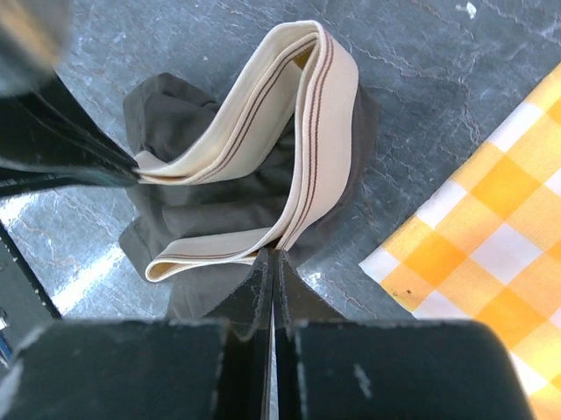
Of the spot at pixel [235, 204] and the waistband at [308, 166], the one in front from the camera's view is the waistband at [308, 166].
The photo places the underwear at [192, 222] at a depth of 182 millimetres.
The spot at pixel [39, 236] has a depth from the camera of 271 millimetres.
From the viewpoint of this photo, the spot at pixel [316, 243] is 193 millimetres away.
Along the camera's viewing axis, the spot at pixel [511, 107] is 182 millimetres out.
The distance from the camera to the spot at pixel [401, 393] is 30 millimetres.
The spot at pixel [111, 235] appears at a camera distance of 253 millimetres.
